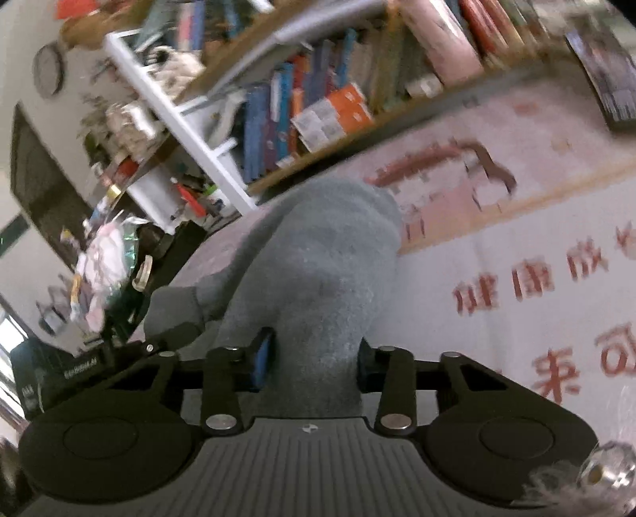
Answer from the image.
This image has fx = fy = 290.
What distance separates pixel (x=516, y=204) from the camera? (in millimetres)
181 mm
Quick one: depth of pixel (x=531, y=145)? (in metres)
0.214 m
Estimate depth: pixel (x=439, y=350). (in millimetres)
145 mm
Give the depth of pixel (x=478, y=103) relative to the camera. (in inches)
14.9 in
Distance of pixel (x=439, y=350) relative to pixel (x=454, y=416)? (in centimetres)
9.9 cm
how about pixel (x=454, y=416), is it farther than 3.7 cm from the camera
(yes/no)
Yes
